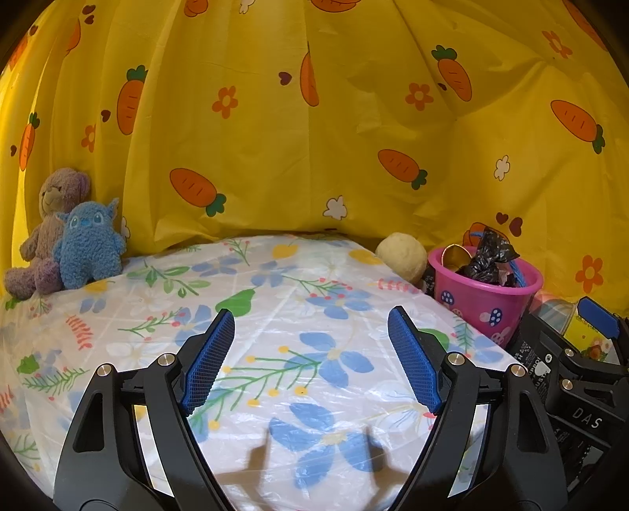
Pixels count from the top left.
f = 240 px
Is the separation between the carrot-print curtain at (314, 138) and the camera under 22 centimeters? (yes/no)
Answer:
no
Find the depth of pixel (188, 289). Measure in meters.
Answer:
around 0.401 meters
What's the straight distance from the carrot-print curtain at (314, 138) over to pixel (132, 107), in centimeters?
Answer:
around 46.0 centimeters
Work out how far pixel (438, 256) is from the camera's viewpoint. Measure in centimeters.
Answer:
around 42.8 centimeters
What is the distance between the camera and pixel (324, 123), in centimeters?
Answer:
around 48.3 centimeters
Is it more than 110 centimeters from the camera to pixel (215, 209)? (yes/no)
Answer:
no
